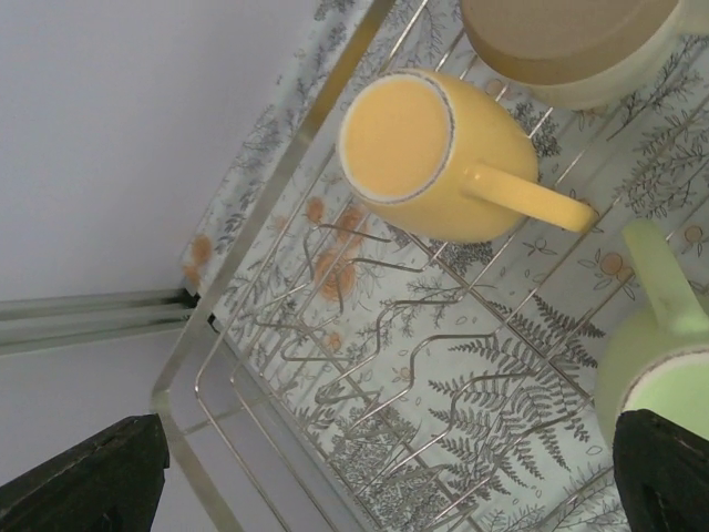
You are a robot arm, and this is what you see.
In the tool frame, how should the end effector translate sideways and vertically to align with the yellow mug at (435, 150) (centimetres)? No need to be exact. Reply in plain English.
Aligning the claw with the yellow mug at (435, 150) in the gripper frame takes 2 centimetres right and 3 centimetres up.
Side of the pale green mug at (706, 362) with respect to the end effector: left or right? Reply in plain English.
Aligning the TCP with the pale green mug at (706, 362) requires a shift to the right.
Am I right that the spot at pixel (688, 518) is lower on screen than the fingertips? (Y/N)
Y.
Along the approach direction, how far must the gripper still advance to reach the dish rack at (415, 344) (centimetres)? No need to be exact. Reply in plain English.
The approach depth from the fingertips to the dish rack at (415, 344) is about 21 centimetres.
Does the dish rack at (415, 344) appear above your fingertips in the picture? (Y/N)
Y.
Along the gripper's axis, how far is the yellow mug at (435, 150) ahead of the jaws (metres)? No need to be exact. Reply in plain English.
The approach-axis offset between the TCP and the yellow mug at (435, 150) is 0.12 metres.
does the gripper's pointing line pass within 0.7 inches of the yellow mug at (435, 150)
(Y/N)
N
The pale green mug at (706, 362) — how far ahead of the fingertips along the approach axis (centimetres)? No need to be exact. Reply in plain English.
The pale green mug at (706, 362) lies ahead of the gripper tips, along the gripper axis, by 5 centimetres.
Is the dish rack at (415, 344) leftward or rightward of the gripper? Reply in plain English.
The lateral correction needed for the dish rack at (415, 344) is to the right.
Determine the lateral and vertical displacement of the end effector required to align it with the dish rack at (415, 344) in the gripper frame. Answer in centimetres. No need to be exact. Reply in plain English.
To center the dish rack at (415, 344) on the tool axis, the gripper moves 2 centimetres right and 12 centimetres down.
